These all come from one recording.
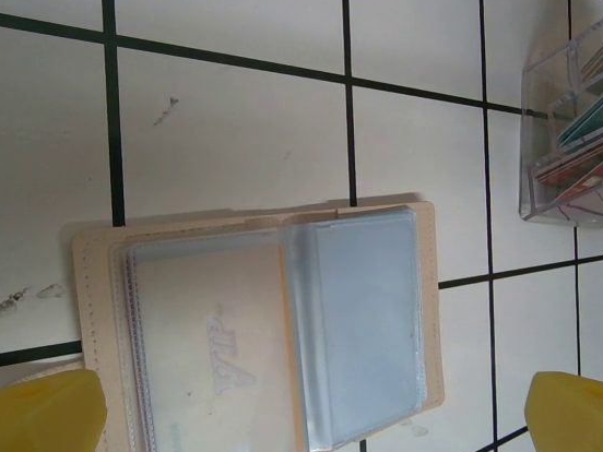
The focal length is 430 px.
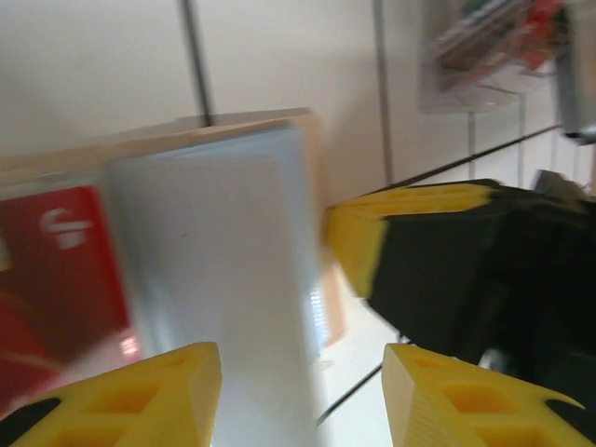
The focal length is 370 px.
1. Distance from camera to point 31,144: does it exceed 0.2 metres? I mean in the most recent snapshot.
No
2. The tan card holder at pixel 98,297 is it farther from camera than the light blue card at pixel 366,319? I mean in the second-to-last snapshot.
No
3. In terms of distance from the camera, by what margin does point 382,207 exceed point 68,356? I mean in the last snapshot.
Point 382,207 is farther by 0.047 metres.
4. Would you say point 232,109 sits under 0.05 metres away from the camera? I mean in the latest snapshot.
No
